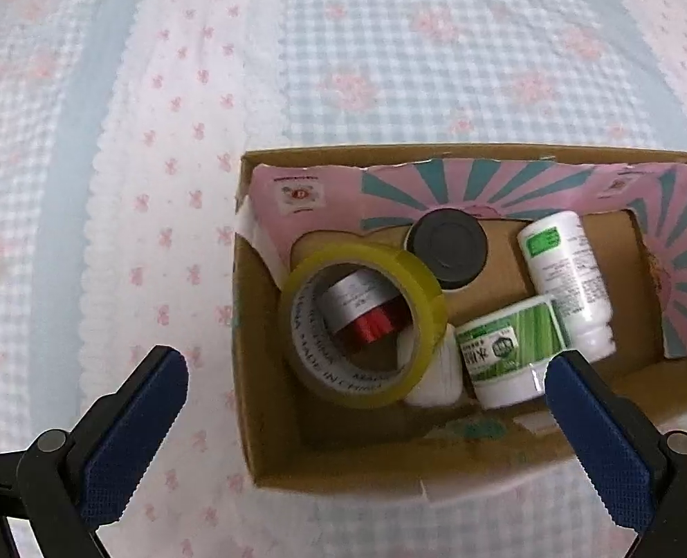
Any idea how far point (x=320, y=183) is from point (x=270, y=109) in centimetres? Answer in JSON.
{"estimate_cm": 13.4}
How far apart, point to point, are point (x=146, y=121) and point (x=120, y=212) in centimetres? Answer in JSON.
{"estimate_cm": 9.1}
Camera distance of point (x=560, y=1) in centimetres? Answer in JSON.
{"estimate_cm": 36.5}
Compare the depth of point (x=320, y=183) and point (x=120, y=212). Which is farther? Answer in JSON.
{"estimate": "point (x=120, y=212)"}
